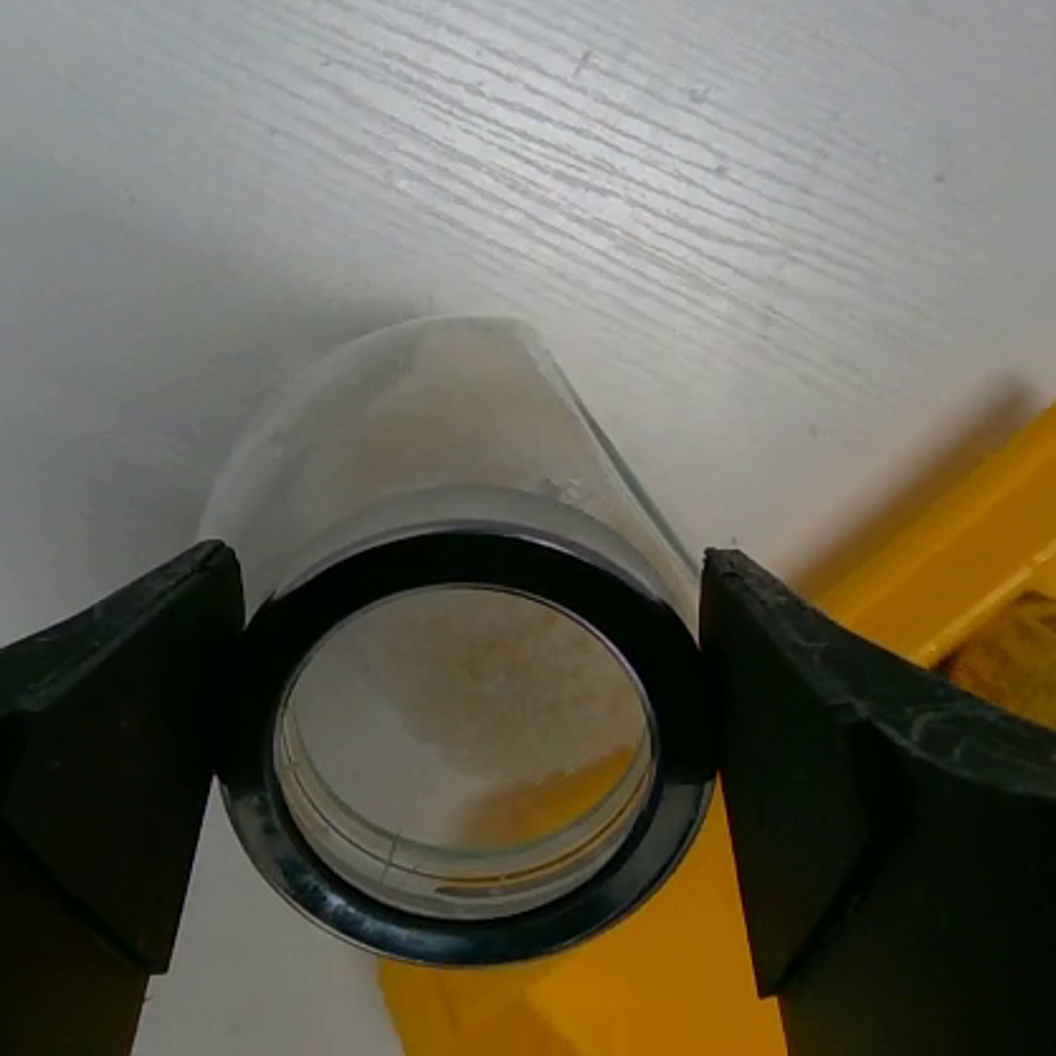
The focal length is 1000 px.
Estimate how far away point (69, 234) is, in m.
0.240
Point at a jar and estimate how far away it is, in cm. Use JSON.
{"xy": [464, 766], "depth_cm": 14.7}
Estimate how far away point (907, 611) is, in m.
0.241
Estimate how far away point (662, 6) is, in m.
0.241
